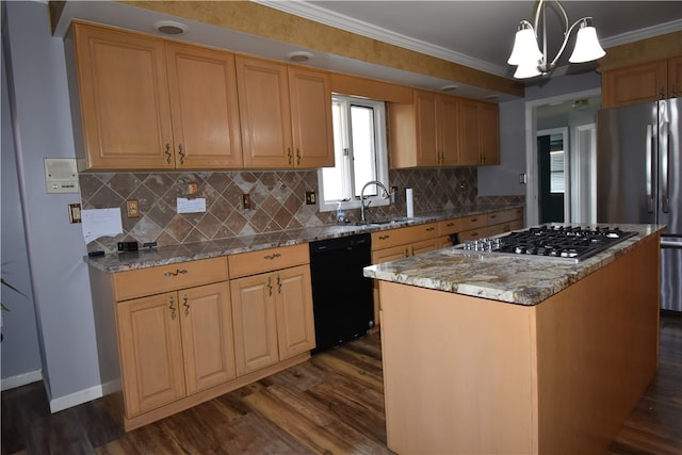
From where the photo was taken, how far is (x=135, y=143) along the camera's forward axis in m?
2.36

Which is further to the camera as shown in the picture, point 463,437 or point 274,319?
point 274,319

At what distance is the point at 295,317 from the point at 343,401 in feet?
2.21

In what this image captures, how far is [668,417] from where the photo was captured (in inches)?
79.8

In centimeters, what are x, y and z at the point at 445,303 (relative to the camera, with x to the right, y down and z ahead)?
(37, 27, 146)

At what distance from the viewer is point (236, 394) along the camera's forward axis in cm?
248

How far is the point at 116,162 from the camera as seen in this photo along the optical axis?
2.30m

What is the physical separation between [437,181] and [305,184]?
1.95m

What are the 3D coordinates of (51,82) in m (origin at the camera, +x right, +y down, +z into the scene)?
(-1.65, -0.83, 2.37)

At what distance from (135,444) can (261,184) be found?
188 cm

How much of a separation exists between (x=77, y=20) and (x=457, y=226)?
332 centimetres

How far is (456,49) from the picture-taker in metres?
3.79

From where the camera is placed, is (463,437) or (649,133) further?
(649,133)

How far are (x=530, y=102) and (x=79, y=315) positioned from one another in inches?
194

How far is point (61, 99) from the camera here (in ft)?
7.87

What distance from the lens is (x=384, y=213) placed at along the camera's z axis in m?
4.23

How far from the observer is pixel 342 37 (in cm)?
296

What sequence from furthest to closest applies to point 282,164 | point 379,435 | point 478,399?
point 282,164 → point 379,435 → point 478,399

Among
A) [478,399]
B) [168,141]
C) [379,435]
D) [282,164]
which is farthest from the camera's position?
[282,164]

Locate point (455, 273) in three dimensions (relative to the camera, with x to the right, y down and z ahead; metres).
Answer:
(0.42, 0.17, 1.53)

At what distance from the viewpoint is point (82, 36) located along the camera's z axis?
7.13 feet

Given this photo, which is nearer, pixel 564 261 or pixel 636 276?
pixel 564 261

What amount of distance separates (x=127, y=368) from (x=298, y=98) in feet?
6.87
